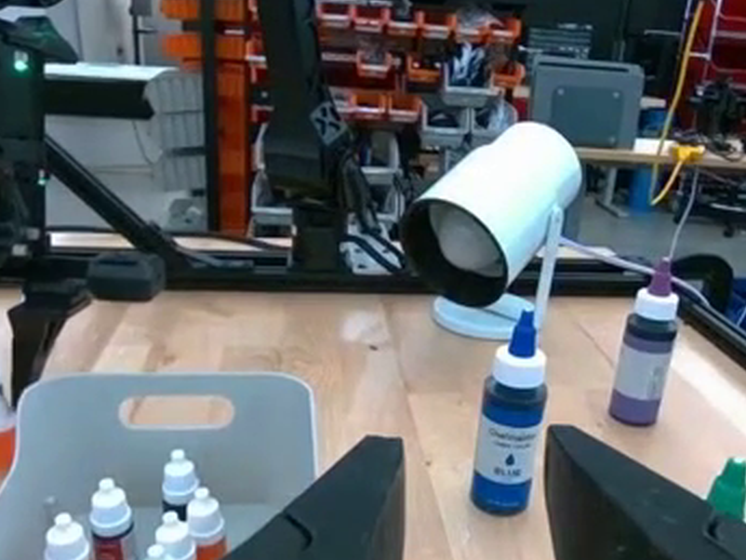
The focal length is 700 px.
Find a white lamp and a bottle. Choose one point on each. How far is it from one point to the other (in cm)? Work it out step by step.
White lamp: at (478, 223), depth ≈ 51.8 cm
Bottle: at (517, 392), depth ≈ 35.4 cm
Offset in the image plane ≈ 11.0 cm
Depth offset = 51.8 - 35.4 = 16.4 cm
Total distance = √(offset in the image plane² + depth offset²) = √(11.0² + 16.4²) = 19.7 cm
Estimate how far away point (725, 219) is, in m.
3.582
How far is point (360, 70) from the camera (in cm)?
200.8
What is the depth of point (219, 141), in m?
2.345
